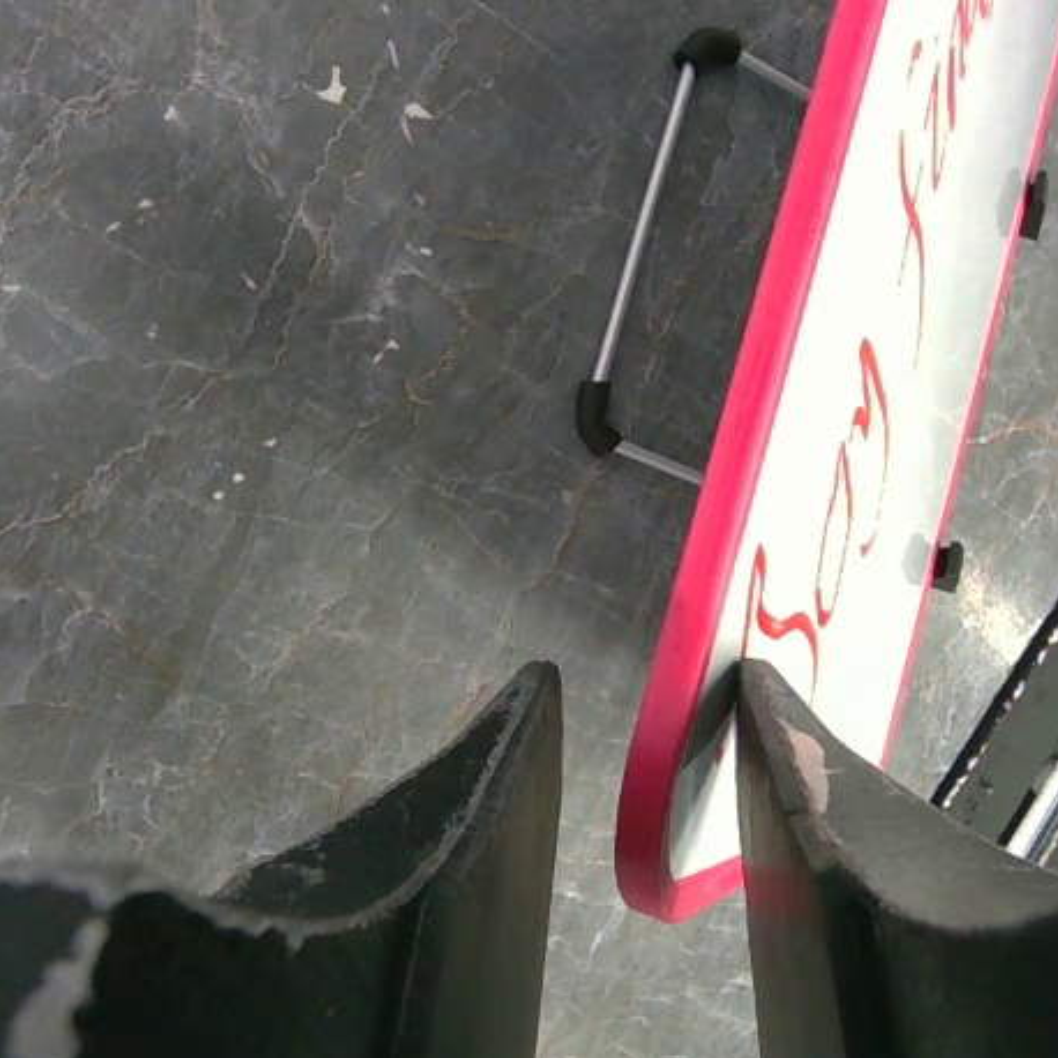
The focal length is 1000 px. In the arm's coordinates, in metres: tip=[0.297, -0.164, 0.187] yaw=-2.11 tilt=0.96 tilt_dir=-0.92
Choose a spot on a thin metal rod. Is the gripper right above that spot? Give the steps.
Thin metal rod: pixel (687, 79)
Spot straight below the gripper: (380, 611)
Offset right in the picture ~ 0.107 m
Offset up in the picture ~ 0.183 m
Picture right, in the arm's axes = (cos(yaw), sin(yaw)) = (cos(-2.11), sin(-2.11)) = (-0.513, -0.858)
Picture up, in the arm's axes = (-sin(yaw), cos(yaw)) = (0.858, -0.513)
Move = offset right * picture right + offset up * picture up = 0.107 * (-0.513, -0.858) + 0.183 * (0.858, -0.513) = (0.102, -0.186) m
Target = tip + move = (0.297, -0.164) + (0.102, -0.186) = (0.399, -0.350) m
Distance to move = sqrt(0.102**2 + (-0.186)**2) = 0.212 m
Lined up (within 0.02 m)? 0.212 >= 0.02, so no
